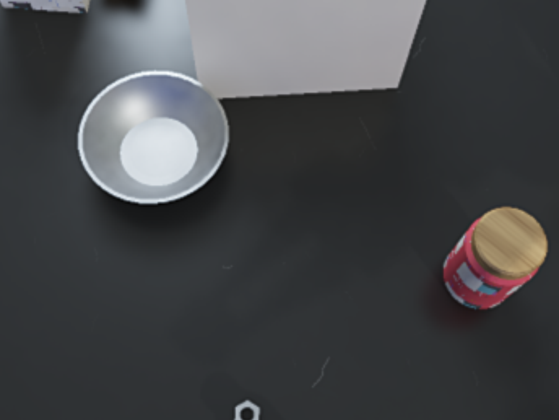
Not the pixel distance, the real one: how far is the surface at column 179, row 38 from the bowl at column 153, row 137?
Answer:
About 12.1 centimetres, straight-line.
Depth-wise, which is further back, the surface at column 502, row 249 or the surface at column 33, row 227?
Answer:
The surface at column 33, row 227 is more distant.
Compute the depth of the bowl at column 153, row 137 in camera coordinates.
Answer:
Around 66.3 centimetres.
Depth comparison between the surface at column 488, row 295 and the surface at column 179, row 38: which is farther?
Answer:
The more distant is the surface at column 179, row 38.
the depth at the surface at column 424, row 254?
Answer:
It's 62.7 centimetres away.
how far away is the surface at column 502, row 249 from the surface at column 463, row 316
Answer:
About 10.2 centimetres apart.
